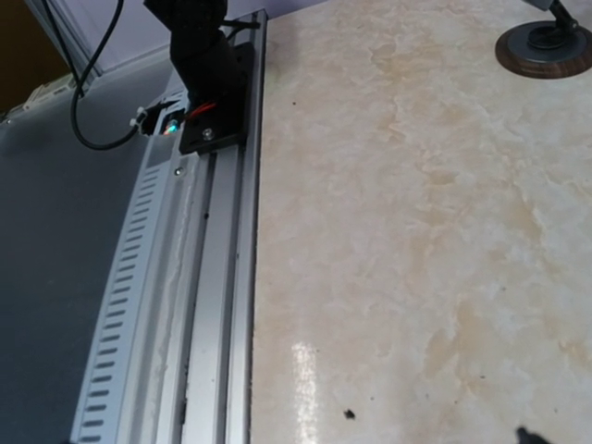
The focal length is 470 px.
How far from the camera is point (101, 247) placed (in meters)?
0.404

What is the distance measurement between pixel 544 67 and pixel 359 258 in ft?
0.770

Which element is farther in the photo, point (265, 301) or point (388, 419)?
point (265, 301)

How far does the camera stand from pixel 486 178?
0.313m

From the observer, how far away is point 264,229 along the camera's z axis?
0.353 m

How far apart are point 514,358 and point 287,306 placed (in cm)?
14.0

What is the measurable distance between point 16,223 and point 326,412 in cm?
42.5

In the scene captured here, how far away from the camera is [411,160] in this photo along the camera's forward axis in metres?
0.348

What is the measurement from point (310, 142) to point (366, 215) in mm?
106

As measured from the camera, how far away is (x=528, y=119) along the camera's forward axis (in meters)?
0.335

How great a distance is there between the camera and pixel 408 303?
0.271 metres

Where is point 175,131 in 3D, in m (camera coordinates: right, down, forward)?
(-0.125, -0.097, 0.494)

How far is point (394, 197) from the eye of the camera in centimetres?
33.0

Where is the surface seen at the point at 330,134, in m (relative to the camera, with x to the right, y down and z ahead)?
(0.034, -0.076, 0.402)

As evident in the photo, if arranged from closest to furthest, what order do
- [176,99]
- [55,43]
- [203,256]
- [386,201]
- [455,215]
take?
[455,215] < [386,201] < [203,256] < [176,99] < [55,43]

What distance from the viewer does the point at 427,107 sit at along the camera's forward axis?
0.383 metres

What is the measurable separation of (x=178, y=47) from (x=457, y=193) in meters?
0.291

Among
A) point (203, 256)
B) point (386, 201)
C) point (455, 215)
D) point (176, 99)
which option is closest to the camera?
point (455, 215)

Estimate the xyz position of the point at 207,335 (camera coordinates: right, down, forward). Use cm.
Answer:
(-5.5, 7.5, 30.4)

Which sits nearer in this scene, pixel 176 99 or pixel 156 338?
pixel 156 338

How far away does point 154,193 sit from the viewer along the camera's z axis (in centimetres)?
43.0

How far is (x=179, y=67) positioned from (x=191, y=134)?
69 mm

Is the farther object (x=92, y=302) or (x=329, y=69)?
(x=329, y=69)
